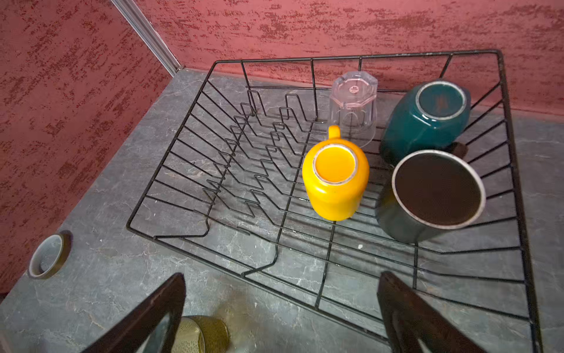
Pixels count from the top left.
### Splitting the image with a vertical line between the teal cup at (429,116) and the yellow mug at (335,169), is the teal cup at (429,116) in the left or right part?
right

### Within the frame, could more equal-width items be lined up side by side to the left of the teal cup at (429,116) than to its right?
yes

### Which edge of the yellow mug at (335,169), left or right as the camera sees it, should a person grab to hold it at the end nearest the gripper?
left

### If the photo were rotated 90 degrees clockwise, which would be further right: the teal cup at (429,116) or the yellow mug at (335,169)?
the teal cup

